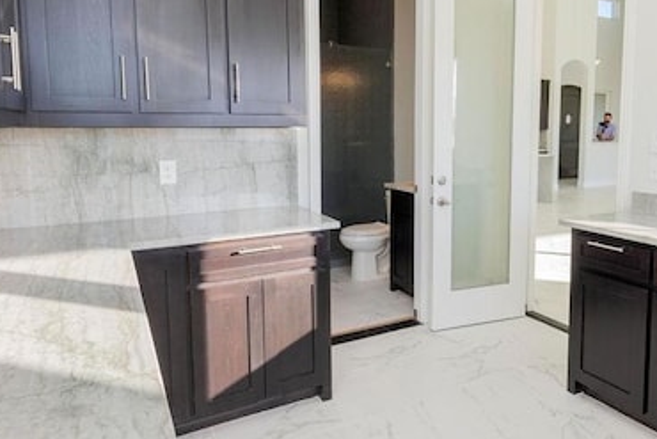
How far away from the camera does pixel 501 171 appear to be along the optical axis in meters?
3.53

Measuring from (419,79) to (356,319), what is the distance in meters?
1.69

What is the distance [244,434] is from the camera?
2.46 m

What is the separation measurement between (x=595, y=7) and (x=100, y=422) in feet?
32.9

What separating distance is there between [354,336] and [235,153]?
1386mm

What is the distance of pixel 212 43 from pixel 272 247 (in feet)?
3.22

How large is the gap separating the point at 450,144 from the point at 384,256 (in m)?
1.66

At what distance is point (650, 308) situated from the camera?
2.13 m

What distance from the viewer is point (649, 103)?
2576mm

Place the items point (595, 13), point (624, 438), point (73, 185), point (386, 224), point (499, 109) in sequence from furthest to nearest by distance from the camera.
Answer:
1. point (595, 13)
2. point (386, 224)
3. point (499, 109)
4. point (73, 185)
5. point (624, 438)

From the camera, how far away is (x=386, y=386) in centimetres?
280

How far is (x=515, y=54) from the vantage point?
131 inches

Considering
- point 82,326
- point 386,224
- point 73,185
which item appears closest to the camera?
point 82,326

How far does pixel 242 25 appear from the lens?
8.19 ft

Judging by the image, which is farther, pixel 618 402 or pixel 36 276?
pixel 618 402

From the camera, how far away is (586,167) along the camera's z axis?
31.7 feet

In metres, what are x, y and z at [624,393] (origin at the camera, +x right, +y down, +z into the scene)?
(1.36, 0.80, 2.31)

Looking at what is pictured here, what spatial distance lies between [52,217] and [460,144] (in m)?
2.35

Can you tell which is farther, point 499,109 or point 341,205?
point 341,205

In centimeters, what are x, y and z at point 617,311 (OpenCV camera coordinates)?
(134, 43, 230)

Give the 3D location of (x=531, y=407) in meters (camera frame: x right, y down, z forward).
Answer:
(1.00, 0.92, 2.52)

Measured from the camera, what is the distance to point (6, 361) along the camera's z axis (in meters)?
1.22
